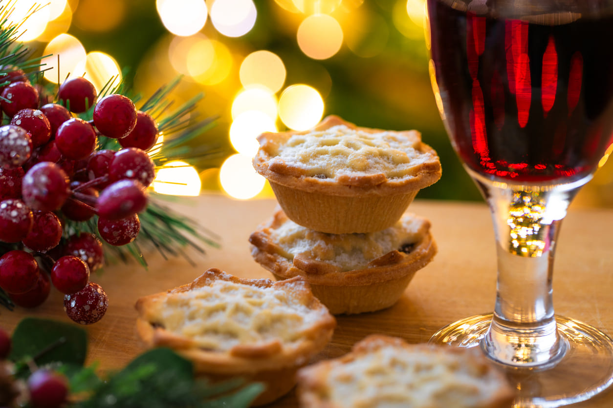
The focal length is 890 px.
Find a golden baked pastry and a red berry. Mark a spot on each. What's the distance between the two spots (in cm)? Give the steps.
Golden baked pastry: pixel (345, 174), depth ~ 32.0 cm
Red berry: pixel (45, 187), depth ~ 26.8 cm
Gap across the image ~ 9.3 cm
Depth gap = 32.0 - 26.8 = 5.2 cm
Total distance = sqrt(gap across the image**2 + depth gap**2) = sqrt(9.3**2 + 5.2**2) = 10.7 cm
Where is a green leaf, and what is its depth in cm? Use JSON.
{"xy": [48, 342], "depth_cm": 27.8}
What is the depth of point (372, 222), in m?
0.34
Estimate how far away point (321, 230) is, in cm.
34.2
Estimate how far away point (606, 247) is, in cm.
41.5
